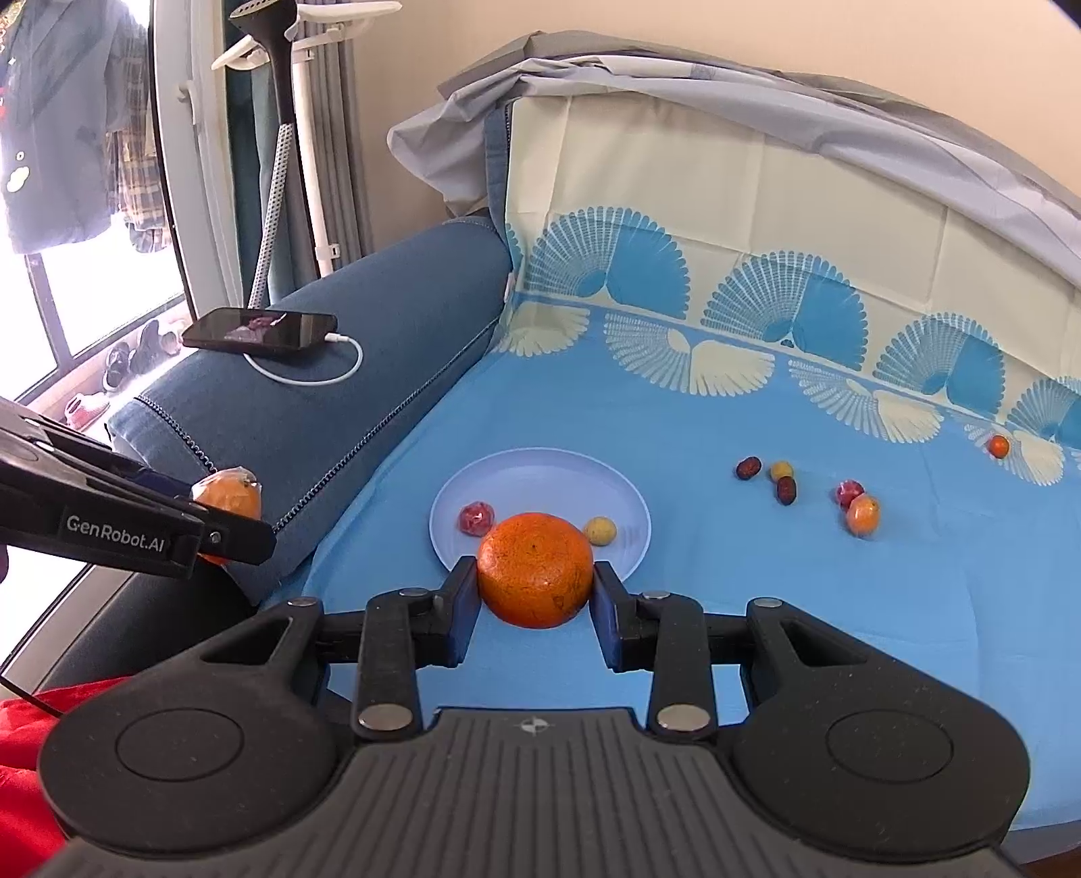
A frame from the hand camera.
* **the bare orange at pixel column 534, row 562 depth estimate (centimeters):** 13.1
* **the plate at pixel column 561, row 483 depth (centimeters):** 51.4
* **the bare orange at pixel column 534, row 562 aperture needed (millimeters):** 31
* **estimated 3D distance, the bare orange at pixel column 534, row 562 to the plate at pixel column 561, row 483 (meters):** 0.384
